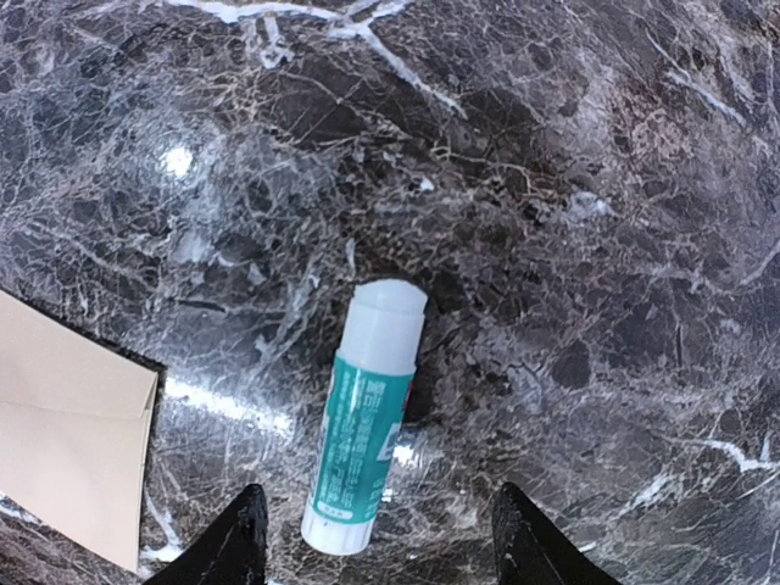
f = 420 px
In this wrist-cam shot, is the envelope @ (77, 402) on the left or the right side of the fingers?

The answer is left.

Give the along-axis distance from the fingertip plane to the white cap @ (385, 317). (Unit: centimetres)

3 cm from the fingertips.

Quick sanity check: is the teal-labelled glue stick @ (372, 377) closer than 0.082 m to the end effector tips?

yes

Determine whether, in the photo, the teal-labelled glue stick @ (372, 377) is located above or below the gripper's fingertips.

In the photo, the teal-labelled glue stick @ (372, 377) is above the gripper's fingertips.

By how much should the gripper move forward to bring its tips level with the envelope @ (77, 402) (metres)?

Roughly 0.03 m ahead of the tips.

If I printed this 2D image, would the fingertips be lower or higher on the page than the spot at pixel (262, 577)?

The fingertips are higher in the 2D image.

